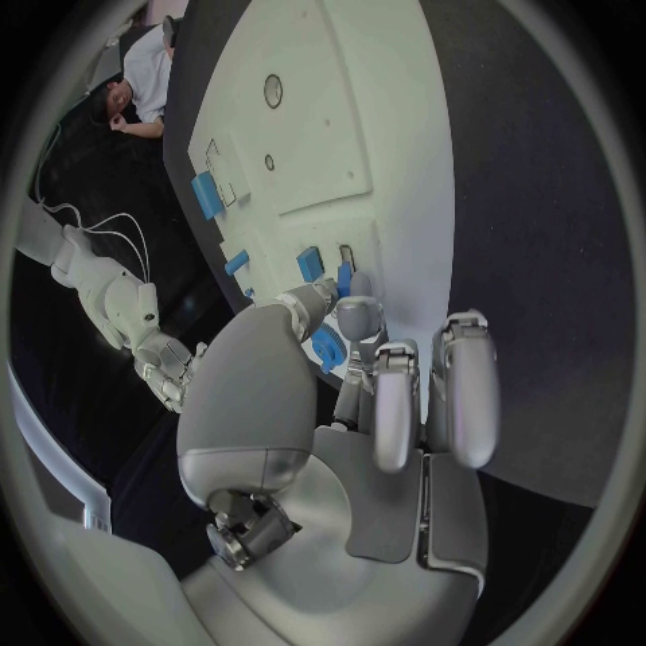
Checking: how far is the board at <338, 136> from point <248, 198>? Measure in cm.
Around 15 cm
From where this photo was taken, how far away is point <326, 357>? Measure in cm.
Around 24 cm
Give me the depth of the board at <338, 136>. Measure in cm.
Around 9 cm
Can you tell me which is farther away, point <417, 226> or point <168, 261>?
Point <168, 261>
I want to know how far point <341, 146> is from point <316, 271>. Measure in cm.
Around 9 cm
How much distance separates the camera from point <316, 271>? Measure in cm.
Around 16 cm
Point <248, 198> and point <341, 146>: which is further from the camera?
Point <248, 198>
